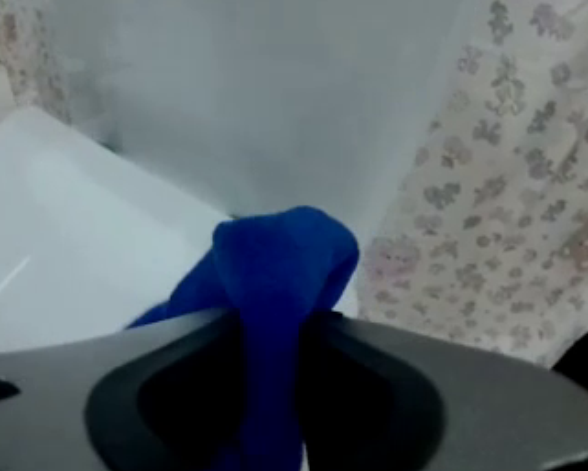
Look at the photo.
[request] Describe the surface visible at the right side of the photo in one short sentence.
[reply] It is a pale surface with a floral-like pattern.
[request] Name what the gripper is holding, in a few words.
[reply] A blue cloth
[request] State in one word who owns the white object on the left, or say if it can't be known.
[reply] Unknown
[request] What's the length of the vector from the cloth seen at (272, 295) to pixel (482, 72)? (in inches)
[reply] 13.2 inches
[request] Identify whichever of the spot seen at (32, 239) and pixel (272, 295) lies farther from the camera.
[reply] The spot seen at (32, 239)
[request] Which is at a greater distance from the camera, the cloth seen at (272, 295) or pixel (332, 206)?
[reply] Pixel (332, 206)
